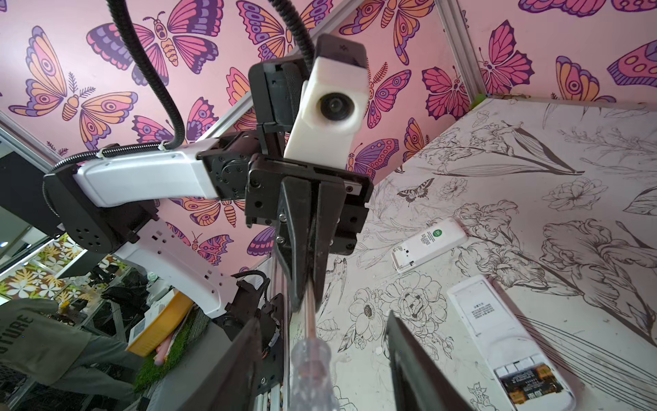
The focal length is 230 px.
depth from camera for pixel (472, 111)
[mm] 625 millimeters, roughly.
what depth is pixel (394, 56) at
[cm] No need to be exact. That's 62 centimeters.
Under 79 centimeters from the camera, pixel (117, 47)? Yes
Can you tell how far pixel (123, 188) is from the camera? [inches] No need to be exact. 11 inches or so.
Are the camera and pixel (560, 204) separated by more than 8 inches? Yes
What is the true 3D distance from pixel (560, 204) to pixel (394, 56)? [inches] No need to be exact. About 19 inches, straight-line.
